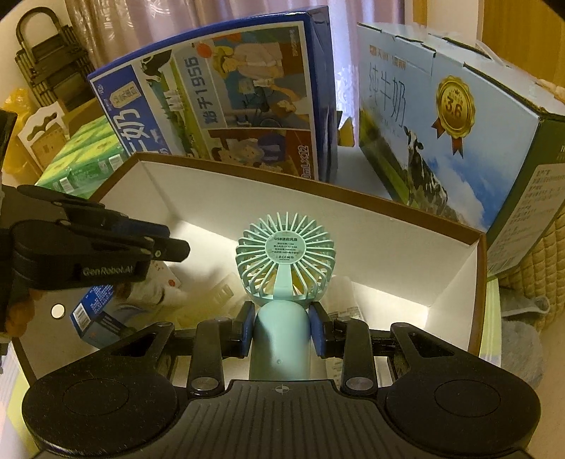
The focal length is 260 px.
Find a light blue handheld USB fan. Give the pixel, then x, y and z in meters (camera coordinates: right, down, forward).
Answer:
(285, 261), at (0.002, 0.009, 0.139)

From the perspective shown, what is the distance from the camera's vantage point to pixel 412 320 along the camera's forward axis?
0.723 ft

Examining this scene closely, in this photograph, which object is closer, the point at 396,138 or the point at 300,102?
the point at 300,102

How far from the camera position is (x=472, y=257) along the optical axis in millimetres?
142

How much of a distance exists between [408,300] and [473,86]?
7.66 inches

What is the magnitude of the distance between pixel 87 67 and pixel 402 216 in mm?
2063

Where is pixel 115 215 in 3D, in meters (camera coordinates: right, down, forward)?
(-0.139, -0.023, 0.188)

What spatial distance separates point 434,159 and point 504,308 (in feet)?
1.261

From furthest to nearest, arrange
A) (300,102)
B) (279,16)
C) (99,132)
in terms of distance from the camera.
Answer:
(99,132) → (300,102) → (279,16)

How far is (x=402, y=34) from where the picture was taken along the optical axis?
0.174 meters

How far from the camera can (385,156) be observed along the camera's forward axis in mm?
297

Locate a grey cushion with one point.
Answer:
(523, 339)

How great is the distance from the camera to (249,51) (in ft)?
0.550

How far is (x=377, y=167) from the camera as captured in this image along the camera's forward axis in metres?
0.336

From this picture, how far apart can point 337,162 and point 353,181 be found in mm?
35

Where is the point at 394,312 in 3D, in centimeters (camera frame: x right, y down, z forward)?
(10.6, 6.5, 22.8)

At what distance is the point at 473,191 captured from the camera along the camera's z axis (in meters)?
0.150

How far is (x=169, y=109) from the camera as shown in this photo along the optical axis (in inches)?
9.33

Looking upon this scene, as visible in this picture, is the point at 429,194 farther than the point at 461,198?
Yes

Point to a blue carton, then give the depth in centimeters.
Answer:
(94, 318), 19.5 centimeters

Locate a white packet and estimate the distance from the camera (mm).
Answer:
(159,286), 249 mm
